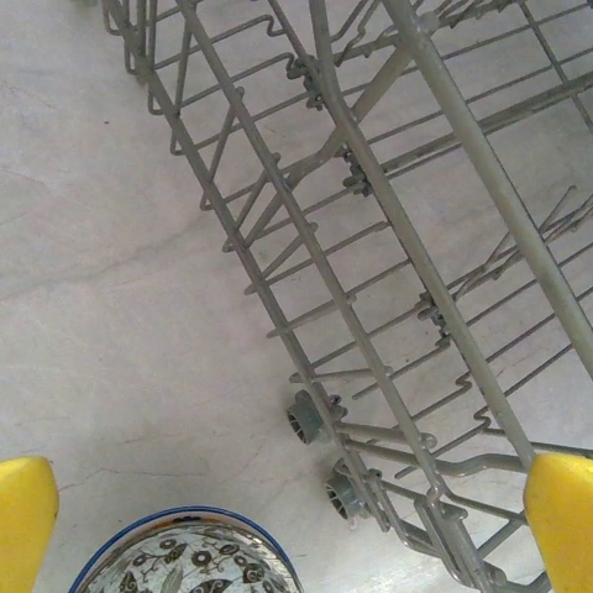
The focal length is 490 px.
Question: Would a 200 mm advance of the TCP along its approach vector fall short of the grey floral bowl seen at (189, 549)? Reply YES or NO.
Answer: NO

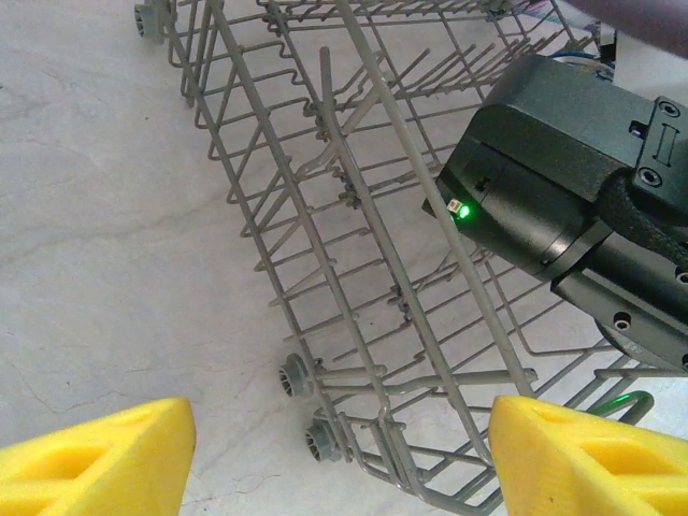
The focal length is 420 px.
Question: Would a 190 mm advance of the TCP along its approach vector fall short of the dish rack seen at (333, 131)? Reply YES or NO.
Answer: NO

